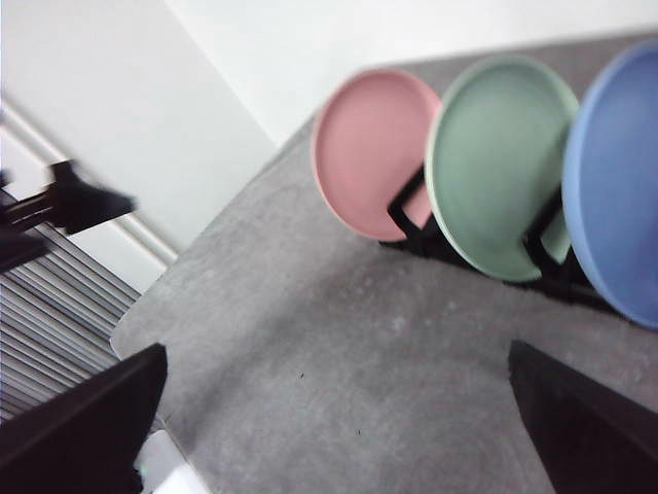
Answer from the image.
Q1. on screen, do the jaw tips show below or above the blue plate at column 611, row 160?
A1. below

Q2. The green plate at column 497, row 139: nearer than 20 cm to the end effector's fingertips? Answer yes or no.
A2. no

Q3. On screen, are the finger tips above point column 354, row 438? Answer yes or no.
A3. yes

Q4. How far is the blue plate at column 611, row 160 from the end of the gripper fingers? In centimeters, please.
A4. 29.3

